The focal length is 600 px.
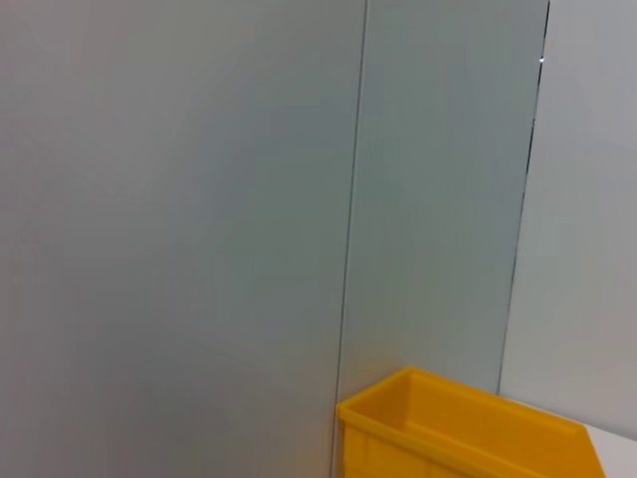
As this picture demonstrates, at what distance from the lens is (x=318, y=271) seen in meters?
0.52

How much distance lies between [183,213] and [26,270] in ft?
0.34

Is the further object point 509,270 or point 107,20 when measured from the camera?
point 509,270

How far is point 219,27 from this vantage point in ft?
1.29

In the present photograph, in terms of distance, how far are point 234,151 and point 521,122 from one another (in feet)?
1.64

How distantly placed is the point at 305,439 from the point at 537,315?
458 millimetres

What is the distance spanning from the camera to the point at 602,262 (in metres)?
0.81

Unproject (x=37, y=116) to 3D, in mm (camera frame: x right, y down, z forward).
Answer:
(-143, -66, 319)

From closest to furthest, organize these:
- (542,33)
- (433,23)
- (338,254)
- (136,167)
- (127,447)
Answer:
1. (136,167)
2. (127,447)
3. (338,254)
4. (433,23)
5. (542,33)

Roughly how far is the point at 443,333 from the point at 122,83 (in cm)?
50.8

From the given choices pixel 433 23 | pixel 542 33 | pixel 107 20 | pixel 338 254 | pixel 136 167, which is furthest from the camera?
pixel 542 33

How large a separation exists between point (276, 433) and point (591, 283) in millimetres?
514

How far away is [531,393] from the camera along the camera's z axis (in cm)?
88.9

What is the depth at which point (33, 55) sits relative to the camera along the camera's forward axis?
312 mm

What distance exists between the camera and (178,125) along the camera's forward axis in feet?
1.26

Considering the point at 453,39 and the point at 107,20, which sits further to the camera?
the point at 453,39

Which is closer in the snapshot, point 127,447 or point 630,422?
point 127,447

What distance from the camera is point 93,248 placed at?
35.6 centimetres

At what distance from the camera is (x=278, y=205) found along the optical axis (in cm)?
46.8

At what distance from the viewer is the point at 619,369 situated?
32.01 inches

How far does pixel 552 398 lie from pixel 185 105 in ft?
2.35

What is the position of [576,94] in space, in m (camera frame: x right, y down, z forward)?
(0.343, -0.192, 0.793)

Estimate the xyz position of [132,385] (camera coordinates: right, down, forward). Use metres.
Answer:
(-0.116, 0.093, 0.394)
